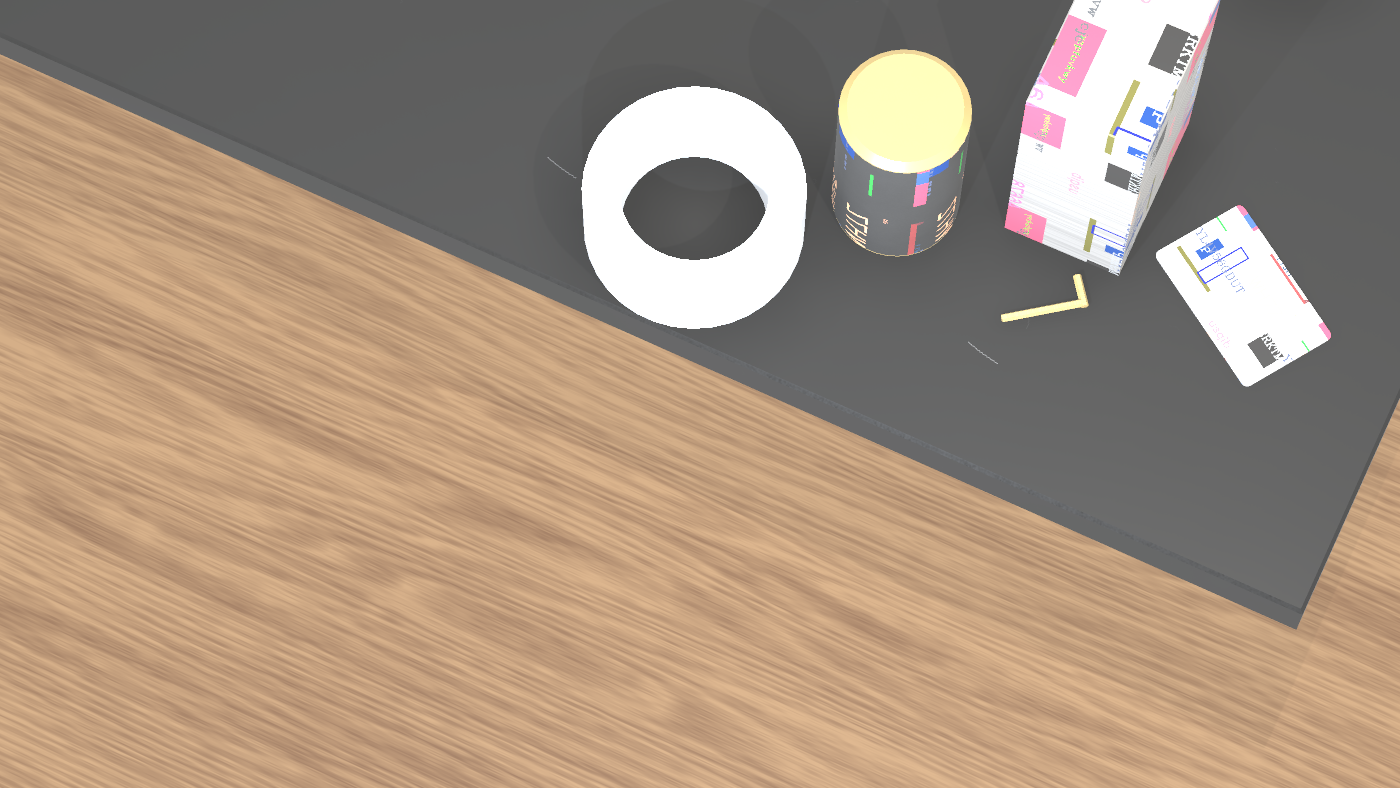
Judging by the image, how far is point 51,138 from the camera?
10.737ft

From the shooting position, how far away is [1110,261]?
2.46 metres

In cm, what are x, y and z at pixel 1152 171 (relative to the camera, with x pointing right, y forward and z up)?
(22.5, 239.0, 11.1)

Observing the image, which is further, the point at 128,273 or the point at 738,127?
the point at 128,273

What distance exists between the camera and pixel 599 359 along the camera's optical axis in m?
3.22

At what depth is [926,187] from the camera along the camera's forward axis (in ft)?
7.82

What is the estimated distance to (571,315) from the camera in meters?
3.23

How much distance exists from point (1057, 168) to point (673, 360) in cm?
87.0

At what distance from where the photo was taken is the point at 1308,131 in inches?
98.25

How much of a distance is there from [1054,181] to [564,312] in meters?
0.88

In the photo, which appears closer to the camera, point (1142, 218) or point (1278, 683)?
point (1142, 218)

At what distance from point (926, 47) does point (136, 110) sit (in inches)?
16.37

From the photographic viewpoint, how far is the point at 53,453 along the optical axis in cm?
319.7

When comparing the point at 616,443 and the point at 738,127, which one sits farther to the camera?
the point at 616,443

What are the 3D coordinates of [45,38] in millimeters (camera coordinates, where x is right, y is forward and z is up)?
(-342, 2511, 186)

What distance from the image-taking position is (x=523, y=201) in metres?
2.48

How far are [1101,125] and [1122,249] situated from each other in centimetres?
13.4

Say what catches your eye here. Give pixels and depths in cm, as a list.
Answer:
- can (900, 152): 235.9 cm
